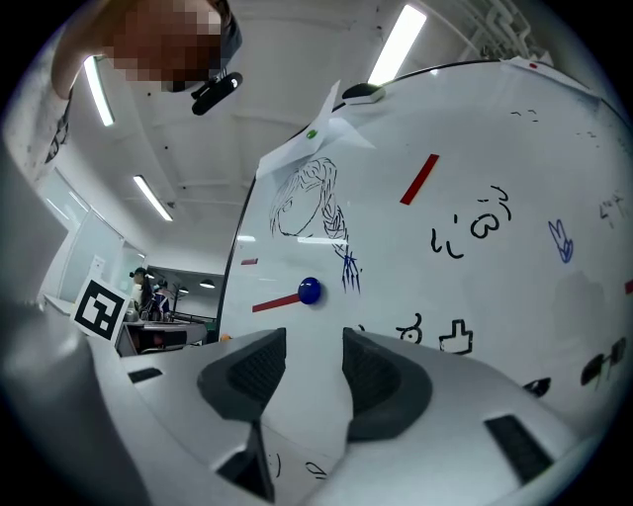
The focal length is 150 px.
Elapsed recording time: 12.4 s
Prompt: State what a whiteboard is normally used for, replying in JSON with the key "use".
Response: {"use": "writing and drawing with erasable markers"}

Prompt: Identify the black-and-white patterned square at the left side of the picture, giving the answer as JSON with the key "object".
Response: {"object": "fiducial marker"}

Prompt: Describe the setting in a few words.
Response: Indoor room with bright ceiling lights

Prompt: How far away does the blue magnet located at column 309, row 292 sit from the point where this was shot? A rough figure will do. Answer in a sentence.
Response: Looking through the camera, the blue magnet located at column 309, row 292 is about 15 centimetres away.

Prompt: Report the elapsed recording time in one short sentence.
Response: The elapsed recording time is 12.4 s.

